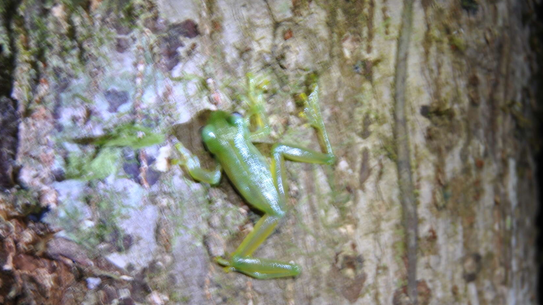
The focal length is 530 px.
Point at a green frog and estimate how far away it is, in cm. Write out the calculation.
Pixel: (256, 174)
Edges: (252, 77), (254, 277)
Span in the image = √((254 - 252)² + (277 - 77)²) = 200 px
Actual span ≈ 4.9 cm
Depth = focal length · actual span / span in the image = 530 · 4.9 / 200 = 13.0 cm
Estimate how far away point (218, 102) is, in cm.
13.0
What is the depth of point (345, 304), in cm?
13.6
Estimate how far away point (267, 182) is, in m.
0.133
